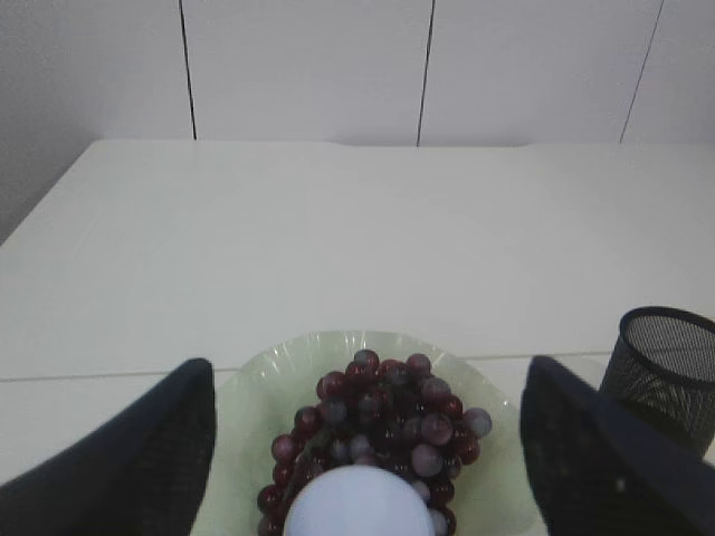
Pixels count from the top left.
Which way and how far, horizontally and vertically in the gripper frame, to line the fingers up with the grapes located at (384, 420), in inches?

Go 0.5 in to the right and 6.2 in down.

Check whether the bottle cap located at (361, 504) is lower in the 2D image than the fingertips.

Yes.

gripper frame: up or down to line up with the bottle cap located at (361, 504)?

Go down.

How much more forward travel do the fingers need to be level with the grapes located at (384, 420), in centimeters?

Approximately 19.2 cm.

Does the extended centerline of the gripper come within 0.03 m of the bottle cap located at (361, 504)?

No

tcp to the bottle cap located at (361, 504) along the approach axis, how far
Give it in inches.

About 0.5 in along the axis.

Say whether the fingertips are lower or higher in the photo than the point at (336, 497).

In the photo, the fingertips appear higher than the point at (336, 497).

